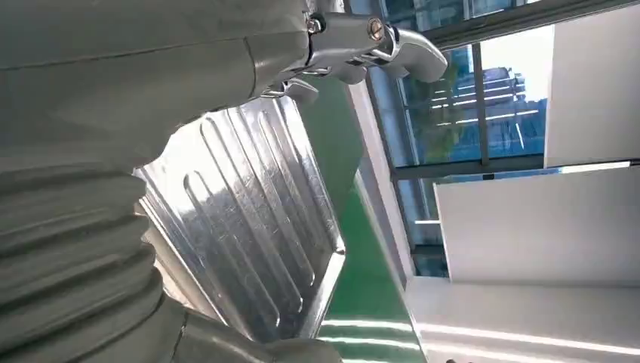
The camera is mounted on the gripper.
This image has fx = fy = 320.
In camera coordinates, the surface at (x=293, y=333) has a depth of 34.9 cm.
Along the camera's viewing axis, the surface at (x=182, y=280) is 23.2 cm out.
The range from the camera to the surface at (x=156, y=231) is 21.5 cm.
